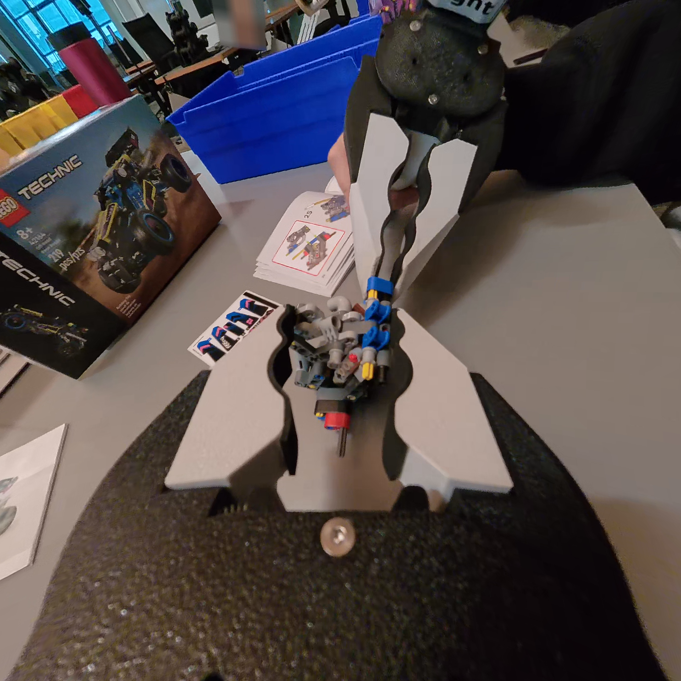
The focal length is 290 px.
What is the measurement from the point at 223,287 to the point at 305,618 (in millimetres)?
304

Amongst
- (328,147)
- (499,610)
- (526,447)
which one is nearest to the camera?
(499,610)

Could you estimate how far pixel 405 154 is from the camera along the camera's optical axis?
16.2 cm

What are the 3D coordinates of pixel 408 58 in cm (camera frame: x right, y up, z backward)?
(3.8, 15.6, -15.8)

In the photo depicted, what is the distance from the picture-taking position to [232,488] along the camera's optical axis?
6.2 centimetres

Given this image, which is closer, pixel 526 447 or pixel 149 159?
pixel 526 447

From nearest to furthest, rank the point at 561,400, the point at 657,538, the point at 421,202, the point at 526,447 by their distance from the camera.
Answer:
the point at 526,447, the point at 657,538, the point at 561,400, the point at 421,202

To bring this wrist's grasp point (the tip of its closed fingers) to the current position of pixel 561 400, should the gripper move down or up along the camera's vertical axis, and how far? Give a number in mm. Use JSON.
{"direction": "down", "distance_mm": 46}

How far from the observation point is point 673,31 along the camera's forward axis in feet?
0.593

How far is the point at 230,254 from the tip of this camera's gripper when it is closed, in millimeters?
246

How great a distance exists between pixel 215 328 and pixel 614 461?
286 millimetres

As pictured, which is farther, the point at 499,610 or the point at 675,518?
the point at 675,518

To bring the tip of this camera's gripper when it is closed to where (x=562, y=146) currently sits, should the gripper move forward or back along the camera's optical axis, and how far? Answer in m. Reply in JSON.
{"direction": "forward", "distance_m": 0.069}

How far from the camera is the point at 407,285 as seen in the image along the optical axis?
6.60 inches

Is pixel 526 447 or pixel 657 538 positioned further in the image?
pixel 657 538

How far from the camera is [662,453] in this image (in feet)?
0.419

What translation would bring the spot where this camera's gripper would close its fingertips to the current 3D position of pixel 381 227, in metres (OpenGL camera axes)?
(0.023, 0.049, -0.007)

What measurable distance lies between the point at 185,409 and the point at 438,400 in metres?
0.072

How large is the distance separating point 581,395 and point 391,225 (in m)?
0.206

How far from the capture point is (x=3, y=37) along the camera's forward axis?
4.243 m

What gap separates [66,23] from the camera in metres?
4.575

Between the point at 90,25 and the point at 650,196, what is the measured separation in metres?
7.845

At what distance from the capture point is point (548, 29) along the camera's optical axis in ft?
1.619

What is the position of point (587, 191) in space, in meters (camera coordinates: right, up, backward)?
(0.203, 0.123, -0.235)

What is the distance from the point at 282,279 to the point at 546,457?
0.836 feet

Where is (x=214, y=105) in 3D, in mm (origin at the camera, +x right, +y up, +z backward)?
(-166, 310, -377)

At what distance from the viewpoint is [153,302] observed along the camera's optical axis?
1.069 feet
